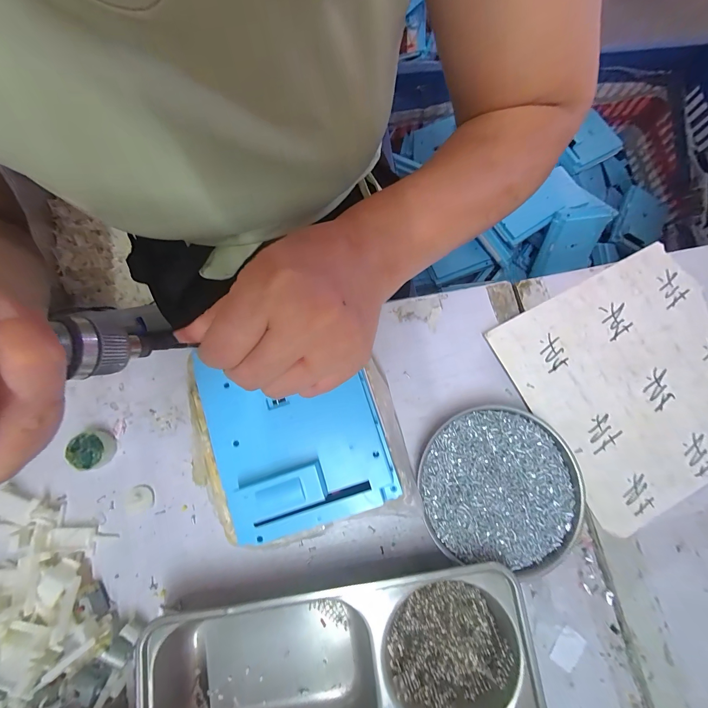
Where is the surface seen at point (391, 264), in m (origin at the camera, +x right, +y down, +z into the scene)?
(0.022, -0.054, 0.190)

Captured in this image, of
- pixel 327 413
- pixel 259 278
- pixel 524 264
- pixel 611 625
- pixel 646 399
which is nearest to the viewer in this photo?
pixel 259 278

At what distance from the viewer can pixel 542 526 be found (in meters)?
0.264

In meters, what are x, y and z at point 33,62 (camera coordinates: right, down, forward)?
(-0.148, -0.135, 0.146)

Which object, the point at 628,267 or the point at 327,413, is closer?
the point at 327,413

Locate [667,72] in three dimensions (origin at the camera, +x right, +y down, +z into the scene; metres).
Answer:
(0.802, -0.720, 0.805)

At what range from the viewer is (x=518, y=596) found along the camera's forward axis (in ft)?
0.770

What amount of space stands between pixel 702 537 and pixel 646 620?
8.9 centimetres

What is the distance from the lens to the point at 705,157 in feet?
2.484

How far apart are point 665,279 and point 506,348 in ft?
0.620

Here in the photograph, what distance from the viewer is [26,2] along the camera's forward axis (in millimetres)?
131

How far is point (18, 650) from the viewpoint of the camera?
239 mm

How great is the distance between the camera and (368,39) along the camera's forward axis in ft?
0.594

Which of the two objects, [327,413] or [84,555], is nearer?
[327,413]

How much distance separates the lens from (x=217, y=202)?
0.744ft

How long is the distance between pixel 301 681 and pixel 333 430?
0.215 m

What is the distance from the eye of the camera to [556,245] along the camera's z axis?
62.0 cm

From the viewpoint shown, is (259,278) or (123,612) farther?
(123,612)

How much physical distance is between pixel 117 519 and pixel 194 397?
13.8 cm

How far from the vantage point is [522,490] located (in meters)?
0.273

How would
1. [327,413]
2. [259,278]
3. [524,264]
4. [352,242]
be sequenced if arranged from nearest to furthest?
[259,278], [352,242], [327,413], [524,264]

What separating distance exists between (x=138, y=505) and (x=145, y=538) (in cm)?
2.8

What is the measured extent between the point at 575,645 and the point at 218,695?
0.964 ft
